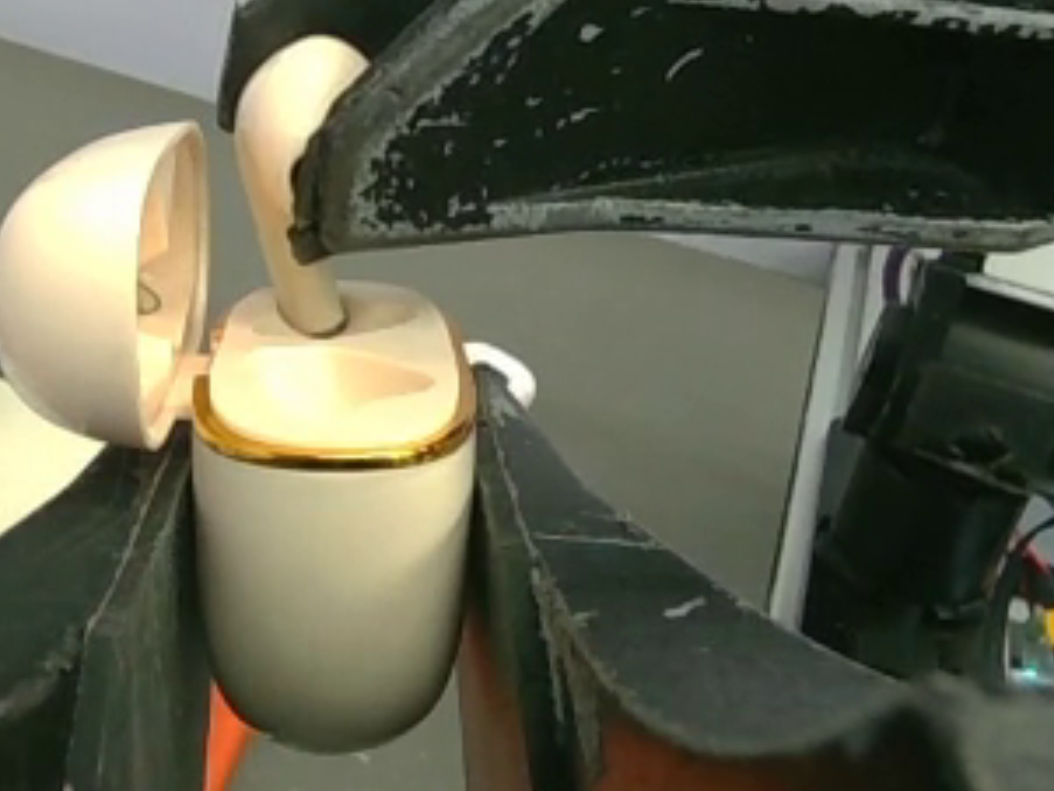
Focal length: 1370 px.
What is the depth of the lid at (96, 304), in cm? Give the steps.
Actual span ≈ 2.3 cm
Opposite edges: (96, 141), (96, 435)
Span in the image = 435 - 141 = 294 px
Distance = focal length * actual span / span in the image = 1370 * 2.3 / 294 = 10.7 cm
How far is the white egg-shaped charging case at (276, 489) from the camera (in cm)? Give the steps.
Actual span ≈ 5.3 cm
Opposite edges: (155, 132), (365, 748)
Span in the image = sqrt((365 - 155)^2 + (748 - 132)^2) = 651 px
Distance = focal length * actual span / span in the image = 1370 * 5.3 / 651 = 11.2 cm
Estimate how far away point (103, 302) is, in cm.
10.0
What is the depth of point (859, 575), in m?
0.518
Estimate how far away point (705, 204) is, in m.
0.134
